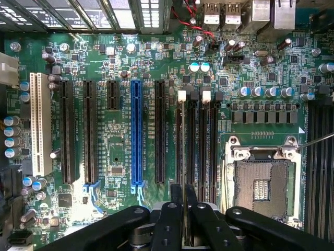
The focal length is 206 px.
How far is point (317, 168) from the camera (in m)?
0.195
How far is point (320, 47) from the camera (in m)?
0.190
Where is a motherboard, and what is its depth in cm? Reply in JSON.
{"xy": [121, 142], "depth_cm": 18.7}
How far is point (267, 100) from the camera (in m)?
0.190
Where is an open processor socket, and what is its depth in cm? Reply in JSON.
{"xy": [261, 180], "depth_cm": 19.1}
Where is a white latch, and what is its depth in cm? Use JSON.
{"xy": [182, 95], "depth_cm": 16.9}
